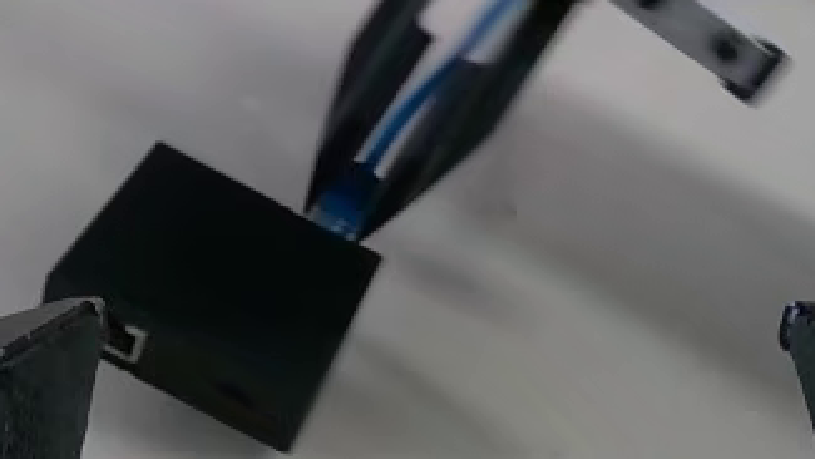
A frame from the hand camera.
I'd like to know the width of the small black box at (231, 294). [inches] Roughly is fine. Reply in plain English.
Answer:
2 inches wide.
